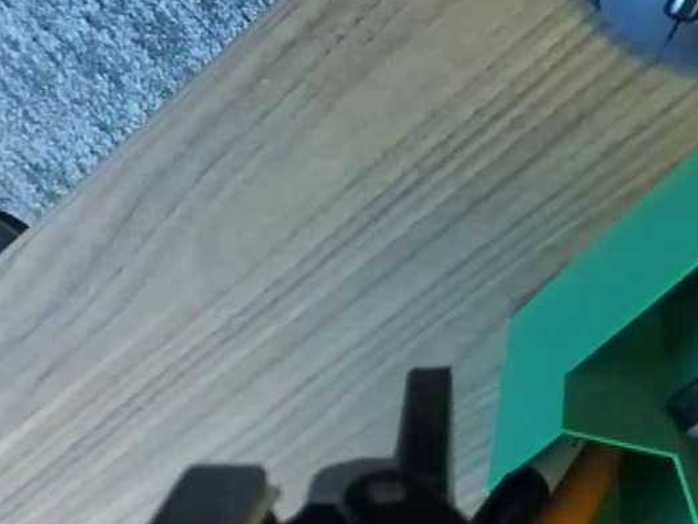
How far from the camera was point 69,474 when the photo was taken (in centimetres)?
41.6

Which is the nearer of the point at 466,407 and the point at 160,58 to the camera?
the point at 466,407

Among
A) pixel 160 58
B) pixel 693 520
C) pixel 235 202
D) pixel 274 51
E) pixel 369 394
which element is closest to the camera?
pixel 693 520

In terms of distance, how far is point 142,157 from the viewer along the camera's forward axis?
0.334 m

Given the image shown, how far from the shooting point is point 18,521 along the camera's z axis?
43.9 cm

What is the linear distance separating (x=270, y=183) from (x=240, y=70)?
3.8 centimetres

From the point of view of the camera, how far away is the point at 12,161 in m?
1.278

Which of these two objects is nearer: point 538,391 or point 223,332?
point 538,391

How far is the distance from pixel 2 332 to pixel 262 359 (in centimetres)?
9.9

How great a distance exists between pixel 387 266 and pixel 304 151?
0.154 ft

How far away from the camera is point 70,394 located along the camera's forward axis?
0.394 m

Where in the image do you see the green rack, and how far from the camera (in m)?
[627, 249], 0.280 m

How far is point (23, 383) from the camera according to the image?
39.8 centimetres

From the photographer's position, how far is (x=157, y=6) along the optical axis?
44.63 inches

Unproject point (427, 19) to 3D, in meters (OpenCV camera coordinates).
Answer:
(0.023, -0.070, 0.289)

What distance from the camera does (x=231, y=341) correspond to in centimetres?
36.3

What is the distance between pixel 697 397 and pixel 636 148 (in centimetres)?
8.3

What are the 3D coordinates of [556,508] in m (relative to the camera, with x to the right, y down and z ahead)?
(0.057, 0.068, 0.264)
